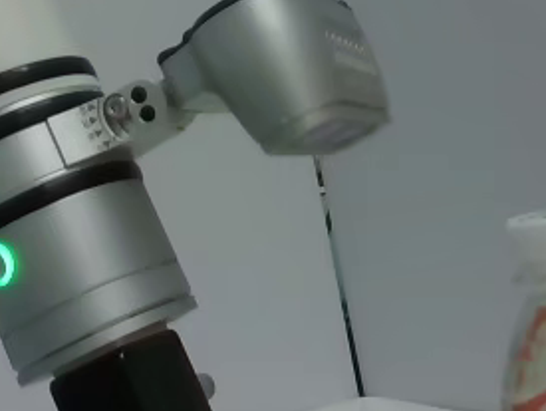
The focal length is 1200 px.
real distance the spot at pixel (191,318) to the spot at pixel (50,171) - 54.2 centimetres.
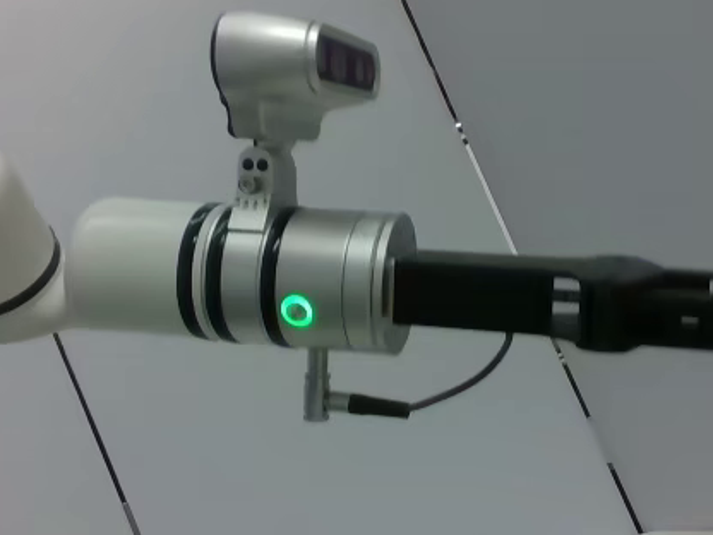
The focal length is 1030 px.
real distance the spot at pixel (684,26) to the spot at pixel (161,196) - 43.7 centimetres.
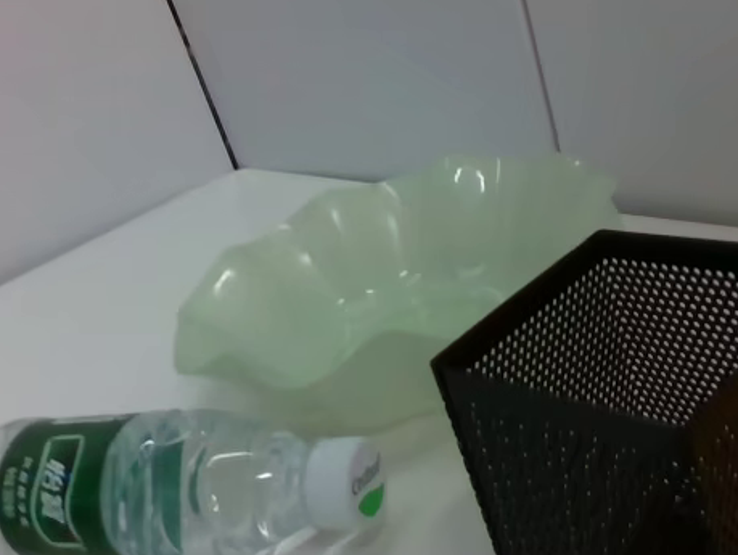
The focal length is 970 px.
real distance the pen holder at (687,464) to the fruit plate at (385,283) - 35.0 centimetres.
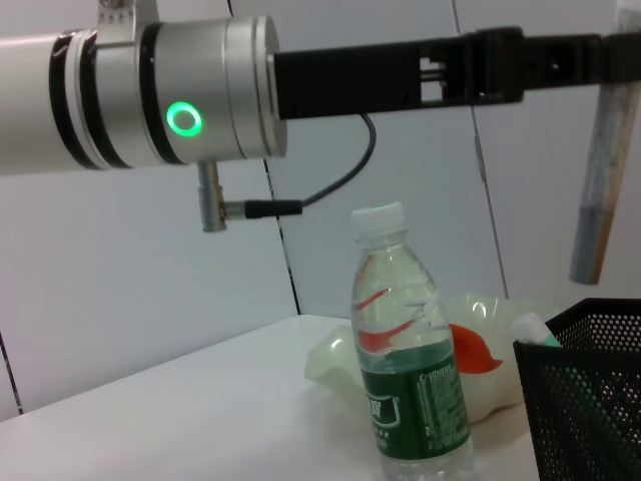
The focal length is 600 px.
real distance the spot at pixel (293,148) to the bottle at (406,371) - 55.4 centimetres.
